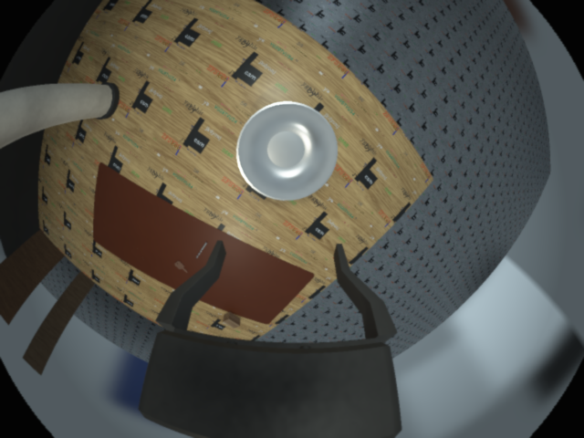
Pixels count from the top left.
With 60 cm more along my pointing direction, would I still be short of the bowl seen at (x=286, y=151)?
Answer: no
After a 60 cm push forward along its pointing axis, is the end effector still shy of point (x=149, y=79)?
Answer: no
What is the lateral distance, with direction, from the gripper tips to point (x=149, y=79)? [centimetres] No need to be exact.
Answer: left 30 cm
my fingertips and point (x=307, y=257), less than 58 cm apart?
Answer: yes
